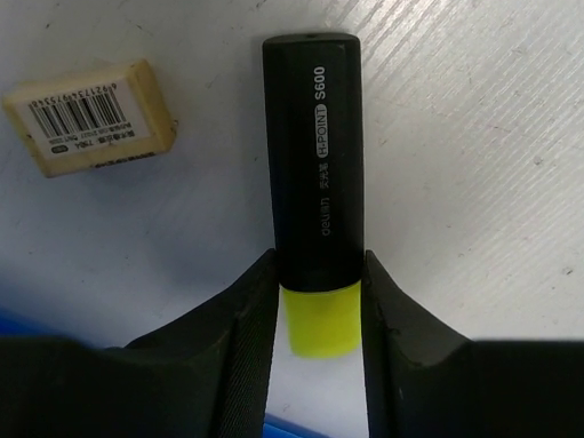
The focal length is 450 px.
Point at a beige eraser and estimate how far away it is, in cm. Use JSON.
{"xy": [103, 117], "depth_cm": 10.5}
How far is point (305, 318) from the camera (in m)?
0.139
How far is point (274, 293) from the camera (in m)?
0.122
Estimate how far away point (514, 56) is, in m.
0.124
